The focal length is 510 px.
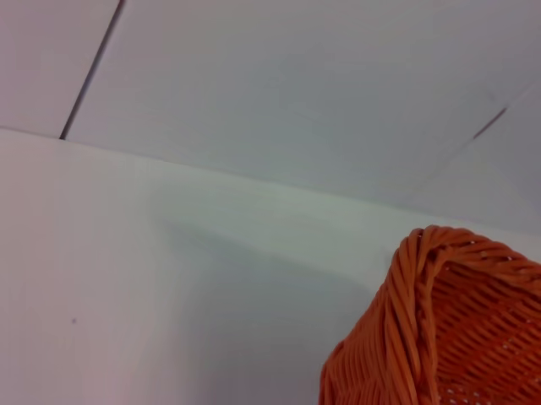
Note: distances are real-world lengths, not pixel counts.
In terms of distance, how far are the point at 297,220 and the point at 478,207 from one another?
29.2 centimetres

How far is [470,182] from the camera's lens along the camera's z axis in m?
0.59

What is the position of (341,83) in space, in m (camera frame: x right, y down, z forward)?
(0.059, -0.094, 0.398)

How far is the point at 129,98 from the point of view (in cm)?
35.5

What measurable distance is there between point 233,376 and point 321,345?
3.45 inches

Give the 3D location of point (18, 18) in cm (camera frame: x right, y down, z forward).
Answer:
(-13.5, -10.3, 28.5)

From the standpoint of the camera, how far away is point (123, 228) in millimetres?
364

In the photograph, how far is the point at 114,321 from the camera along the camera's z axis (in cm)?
31.6

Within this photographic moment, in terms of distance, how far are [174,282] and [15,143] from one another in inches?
5.67

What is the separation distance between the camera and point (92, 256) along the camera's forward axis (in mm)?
336

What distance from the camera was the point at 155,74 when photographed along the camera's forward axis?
0.34m

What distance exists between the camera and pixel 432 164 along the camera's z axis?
0.54 metres

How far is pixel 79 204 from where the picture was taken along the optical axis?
1.169 feet

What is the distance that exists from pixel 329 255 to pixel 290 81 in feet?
0.56

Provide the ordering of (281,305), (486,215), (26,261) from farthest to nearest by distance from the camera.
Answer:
(486,215)
(281,305)
(26,261)

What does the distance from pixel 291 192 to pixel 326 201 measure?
46mm

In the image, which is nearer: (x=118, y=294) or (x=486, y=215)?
(x=118, y=294)

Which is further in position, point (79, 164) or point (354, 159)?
point (354, 159)

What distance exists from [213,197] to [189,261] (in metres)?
0.08

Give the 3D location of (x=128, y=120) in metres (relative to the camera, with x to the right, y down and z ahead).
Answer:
(-0.098, -0.061, 0.375)

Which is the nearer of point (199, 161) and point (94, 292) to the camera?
point (94, 292)

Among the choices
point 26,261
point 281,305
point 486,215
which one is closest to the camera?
point 26,261

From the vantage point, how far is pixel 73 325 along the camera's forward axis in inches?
11.84
